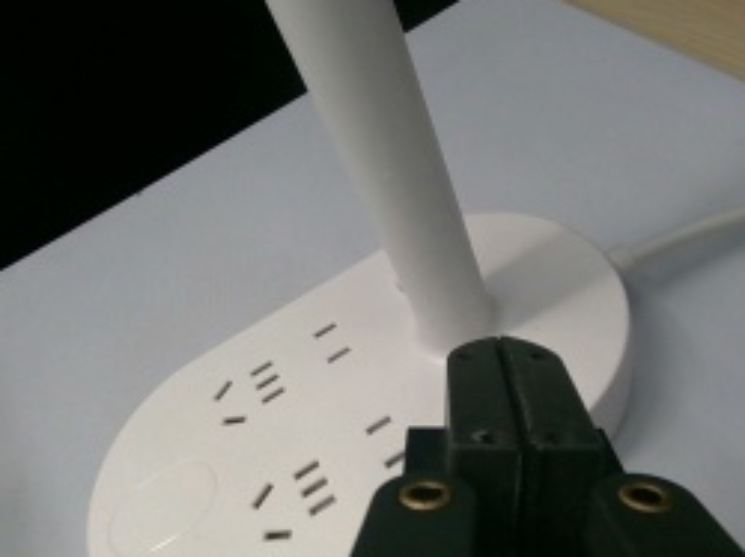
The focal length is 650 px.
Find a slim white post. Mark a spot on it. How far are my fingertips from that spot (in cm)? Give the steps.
Where the fingertips would meet: pixel (482, 379), depth: about 11.2 cm
Slim white post: pixel (338, 22), depth: about 11.6 cm
Ahead = object depth - fingertip depth = 11.6 - 11.2 = 0.4 cm
Right of the fingertips: about -2.6 cm
Down from the fingertips: about -6.4 cm
Straight-line distance = sqrt(ahead^2 + right^2 + down^2) = sqrt(0.4^2 + (-2.6)^2 + (-6.4)^2) = 6.9 cm
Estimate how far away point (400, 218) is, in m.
0.155
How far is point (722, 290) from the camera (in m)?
0.221
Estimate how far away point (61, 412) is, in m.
0.277
